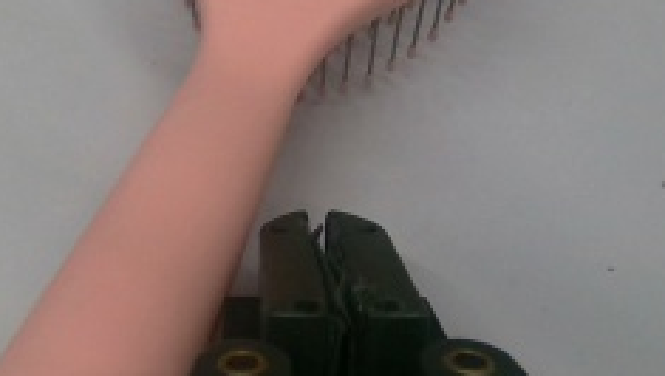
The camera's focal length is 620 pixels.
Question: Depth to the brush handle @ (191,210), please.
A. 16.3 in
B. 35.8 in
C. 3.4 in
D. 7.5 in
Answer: C

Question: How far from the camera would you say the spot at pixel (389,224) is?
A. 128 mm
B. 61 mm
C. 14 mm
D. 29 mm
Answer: A

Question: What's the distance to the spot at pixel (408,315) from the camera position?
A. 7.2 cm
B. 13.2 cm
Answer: A

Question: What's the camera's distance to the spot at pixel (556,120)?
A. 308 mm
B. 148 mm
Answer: B

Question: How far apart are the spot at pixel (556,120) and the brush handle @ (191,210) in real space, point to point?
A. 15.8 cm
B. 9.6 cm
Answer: B

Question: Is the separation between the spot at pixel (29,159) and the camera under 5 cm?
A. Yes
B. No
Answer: B

